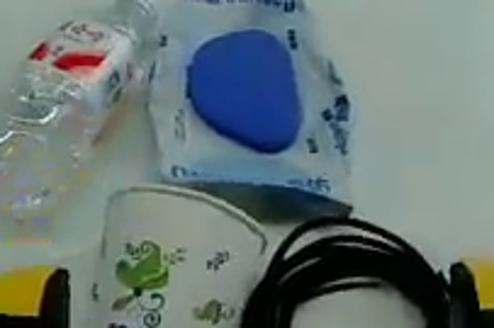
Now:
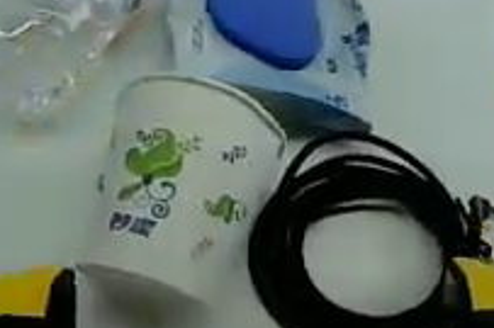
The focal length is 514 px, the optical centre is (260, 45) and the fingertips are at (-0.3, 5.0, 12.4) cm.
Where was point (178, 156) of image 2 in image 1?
[165, 268]
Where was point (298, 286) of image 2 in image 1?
out of view
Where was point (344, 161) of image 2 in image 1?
[328, 242]
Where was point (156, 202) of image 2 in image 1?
[148, 313]
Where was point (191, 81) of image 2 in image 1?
[173, 192]
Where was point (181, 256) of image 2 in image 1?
out of view
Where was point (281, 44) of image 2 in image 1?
[261, 128]
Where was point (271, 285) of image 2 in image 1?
out of view
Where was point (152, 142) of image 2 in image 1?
[140, 255]
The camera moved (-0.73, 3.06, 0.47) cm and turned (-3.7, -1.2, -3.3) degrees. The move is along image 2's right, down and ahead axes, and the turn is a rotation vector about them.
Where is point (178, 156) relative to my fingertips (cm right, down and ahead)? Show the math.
Match in image 1: (165, 268)
Lens distortion: too large to triangulate
Depth by eye ≈ 18.0 cm
Right of the camera = (x - centre x) * depth / focal length = (178 - 260) * 18.0 / 514 = -2.9 cm
Down from the camera = (y - centre y) * depth / focal length = (156 - 45) * 18.0 / 514 = 3.9 cm
Offset = (right, down, depth) - fingertips = (-2.9, 3.9, 18.0) - (-0.3, 5.0, 12.4) = (-2.6, -1.1, 5.6) cm
Between the fingers? no
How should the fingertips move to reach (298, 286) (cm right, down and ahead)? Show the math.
Match in image 1: out of view, so can't triangulate
Depth by eye ≈ 20.3 cm
Right of the camera ≈ 1.6 cm
Down from the camera ≈ 10.4 cm
Offset = (right, down, depth) - fingertips = (1.6, 10.4, 20.3) - (-0.3, 5.0, 12.4) = (1.9, 5.4, 7.9) cm
Between the fingers? no
